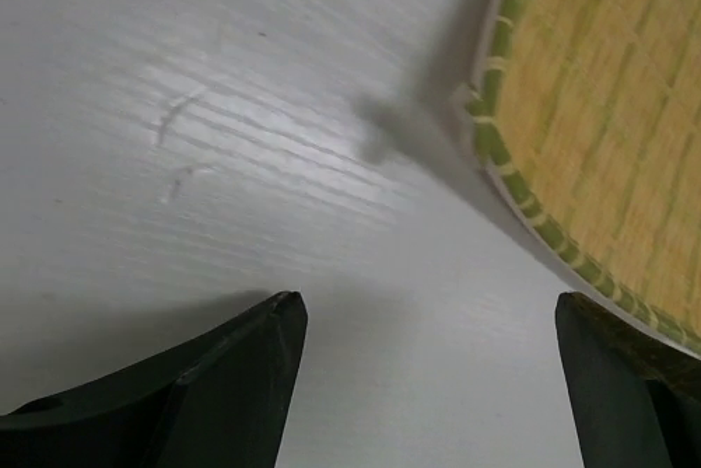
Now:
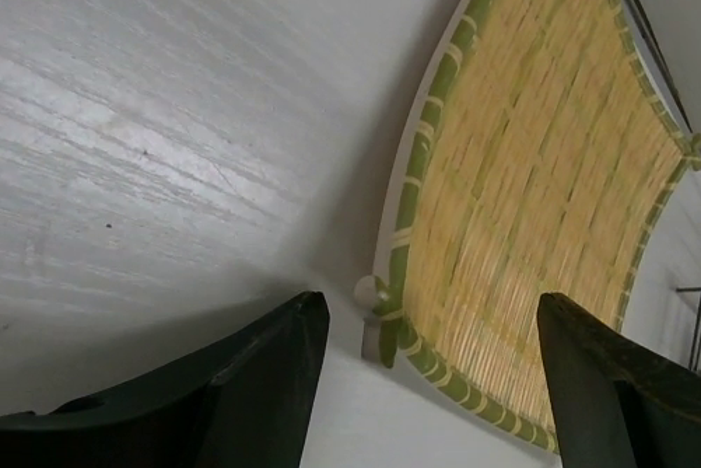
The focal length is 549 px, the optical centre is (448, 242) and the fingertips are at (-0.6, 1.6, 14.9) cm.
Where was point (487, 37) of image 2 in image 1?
out of view
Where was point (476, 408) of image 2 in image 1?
[573, 261]
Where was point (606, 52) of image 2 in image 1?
out of view
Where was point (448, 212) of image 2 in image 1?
[541, 68]
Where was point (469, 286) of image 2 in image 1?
[565, 144]
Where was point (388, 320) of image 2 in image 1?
[480, 122]
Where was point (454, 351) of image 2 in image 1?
[550, 200]
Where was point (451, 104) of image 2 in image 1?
out of view
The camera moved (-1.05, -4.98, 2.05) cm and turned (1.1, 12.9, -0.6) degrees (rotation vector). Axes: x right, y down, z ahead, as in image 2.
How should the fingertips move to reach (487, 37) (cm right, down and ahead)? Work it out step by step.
Same point in image 1: out of view, so can't triangulate
Depth ≈ 18.8 cm
Right of the camera = (x - centre x) · depth / focal length = (487 - 448) · 18.8 / 549 = 1.3 cm
Down from the camera = (y - centre y) · depth / focal length = (37 - 242) · 18.8 / 549 = -7.0 cm
From the fingertips = (right, down, depth) - fingertips = (1.3, -7.0, 18.8) - (-0.6, 1.6, 14.9) = (1.9, -8.6, 3.9) cm
Between the fingers? no
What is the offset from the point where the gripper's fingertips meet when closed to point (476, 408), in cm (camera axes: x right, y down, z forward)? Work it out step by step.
Same point in image 1: (573, 261)
Lens distortion: small
With the camera's turn undone = (573, 261) rotated by (-1.1, -12.9, 0.6) degrees = (447, 272)
Parallax in y = 272 - 408 = -136 px
Pixels from centre = 272 - 242 = 30 px
Depth = (focal length · move down - pixels from centre · move ahead) / parallax = (549 · (-4.98) - 30 · 2.05) / (-136) = (-2734.02 - 61.5) / (-136) = -2795.52 / (-136) = 20.6 cm
Right of the camera = (x - centre x) · depth / focal length = (476 - 448) · 20.6 / 549 = 1.1 cm
Down from the camera = (y - centre y) · depth / focal length = (408 - 242) · 20.6 / 549 = 6.2 cm
From the fingertips = (right, down, depth) - fingertips = (1.1, 6.2, 20.6) - (-0.6, 1.6, 14.9) = (1.7, 4.6, 5.7) cm
Between the fingers? no
